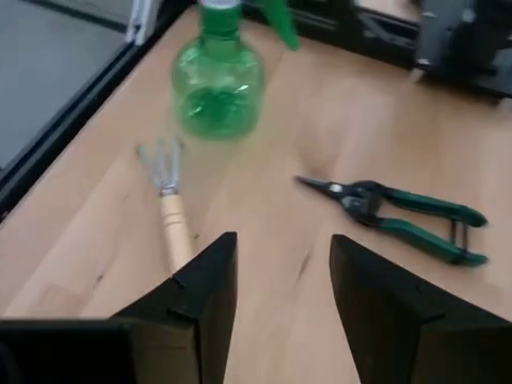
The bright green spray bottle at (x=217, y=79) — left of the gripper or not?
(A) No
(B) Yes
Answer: (B)
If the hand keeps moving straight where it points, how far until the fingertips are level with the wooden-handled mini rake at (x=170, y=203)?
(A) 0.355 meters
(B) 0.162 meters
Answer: (B)
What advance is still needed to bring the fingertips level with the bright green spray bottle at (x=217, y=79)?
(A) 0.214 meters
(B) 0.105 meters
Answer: (A)
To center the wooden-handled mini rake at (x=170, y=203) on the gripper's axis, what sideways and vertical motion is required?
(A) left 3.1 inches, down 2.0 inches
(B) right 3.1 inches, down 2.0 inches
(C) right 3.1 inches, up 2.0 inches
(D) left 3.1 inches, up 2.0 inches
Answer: (A)
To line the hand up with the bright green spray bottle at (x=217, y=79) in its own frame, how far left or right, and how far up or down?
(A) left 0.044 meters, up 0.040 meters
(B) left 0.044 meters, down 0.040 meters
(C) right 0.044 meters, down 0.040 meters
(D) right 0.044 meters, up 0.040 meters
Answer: (A)
